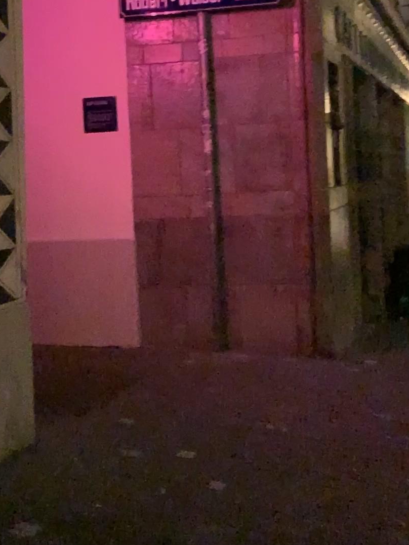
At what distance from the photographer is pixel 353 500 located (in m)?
3.44

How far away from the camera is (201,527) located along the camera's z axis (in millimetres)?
3195

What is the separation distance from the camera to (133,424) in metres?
4.46

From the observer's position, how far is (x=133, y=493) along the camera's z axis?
3528 mm

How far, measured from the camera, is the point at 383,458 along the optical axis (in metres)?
3.95
